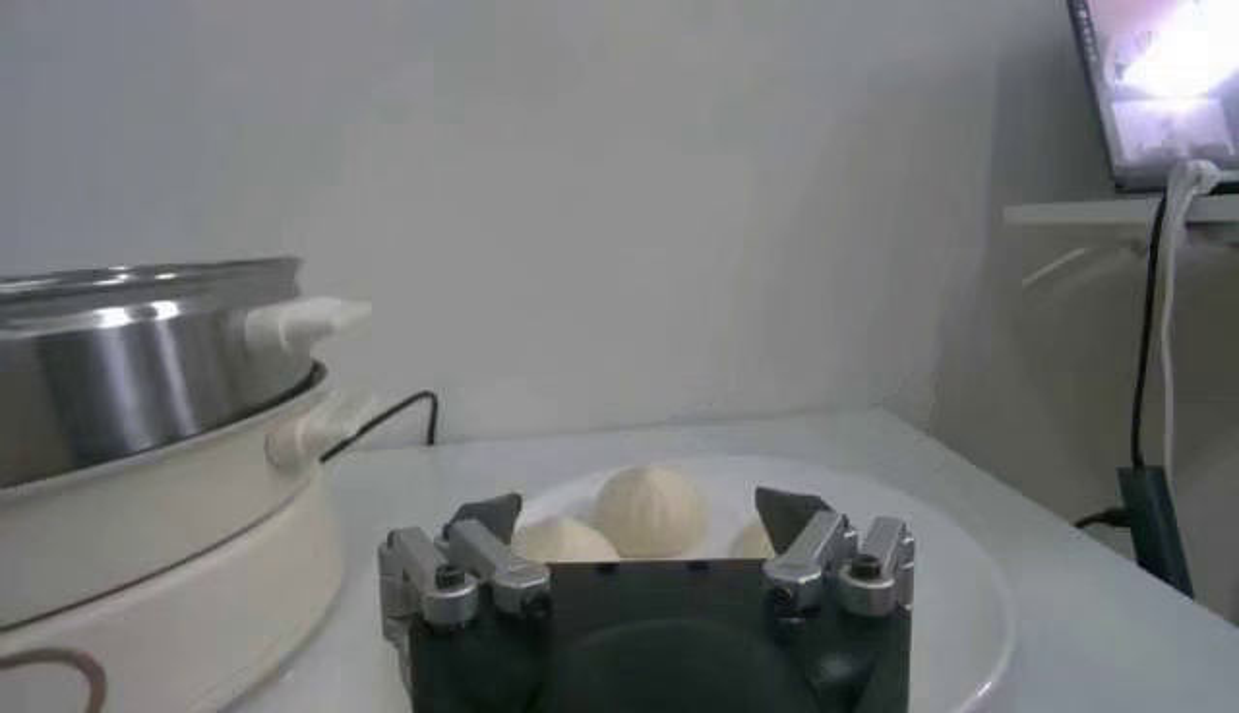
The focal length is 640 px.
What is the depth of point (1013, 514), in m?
0.468
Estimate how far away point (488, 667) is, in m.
0.135
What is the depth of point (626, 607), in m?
0.152
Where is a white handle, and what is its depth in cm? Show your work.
Pixel: (291, 326)
Opposite edges: (304, 298), (311, 348)
Span in the image = √((311 - 304)² + (348 - 298)²) = 50 px
Actual span ≈ 2.7 cm
Depth = focal length × actual span / span in the image = 640 × 2.7 / 50 = 34.6 cm
